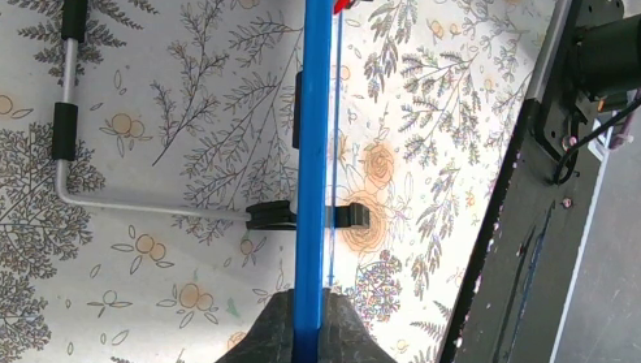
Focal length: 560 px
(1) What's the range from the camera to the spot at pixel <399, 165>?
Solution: Approx. 39.4 cm.
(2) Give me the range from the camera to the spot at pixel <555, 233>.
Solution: Approx. 49.9 cm.
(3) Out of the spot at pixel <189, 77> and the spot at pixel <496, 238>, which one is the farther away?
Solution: The spot at pixel <496, 238>.
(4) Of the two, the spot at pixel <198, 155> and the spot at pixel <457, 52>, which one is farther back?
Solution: The spot at pixel <457, 52>.
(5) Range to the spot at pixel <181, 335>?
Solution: Approx. 29.1 cm.
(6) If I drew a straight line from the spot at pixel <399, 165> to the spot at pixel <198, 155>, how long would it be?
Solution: Approx. 15.1 cm.
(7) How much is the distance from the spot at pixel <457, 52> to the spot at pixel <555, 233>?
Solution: Approx. 19.0 cm.
